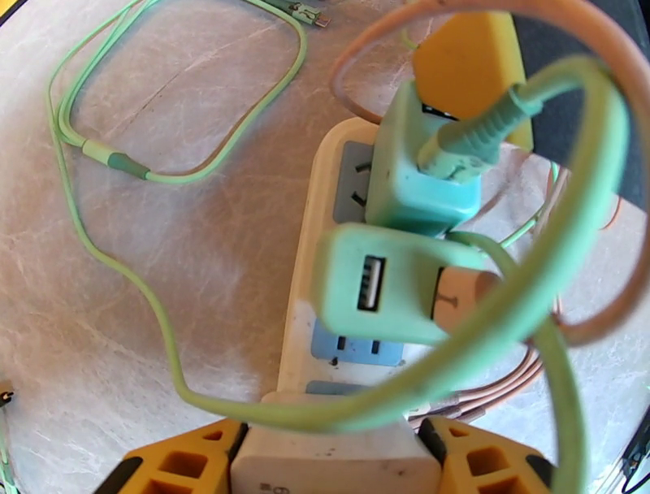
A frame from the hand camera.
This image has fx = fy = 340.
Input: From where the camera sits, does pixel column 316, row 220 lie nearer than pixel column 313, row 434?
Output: no
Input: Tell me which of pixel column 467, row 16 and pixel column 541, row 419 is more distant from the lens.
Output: pixel column 541, row 419
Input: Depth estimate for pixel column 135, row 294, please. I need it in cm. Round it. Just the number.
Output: 14
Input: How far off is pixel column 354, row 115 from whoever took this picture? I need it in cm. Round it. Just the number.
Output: 16
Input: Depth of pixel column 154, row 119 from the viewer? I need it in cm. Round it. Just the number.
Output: 14
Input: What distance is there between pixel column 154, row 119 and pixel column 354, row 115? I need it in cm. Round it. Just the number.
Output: 10
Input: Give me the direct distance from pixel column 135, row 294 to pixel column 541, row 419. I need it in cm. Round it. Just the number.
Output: 25
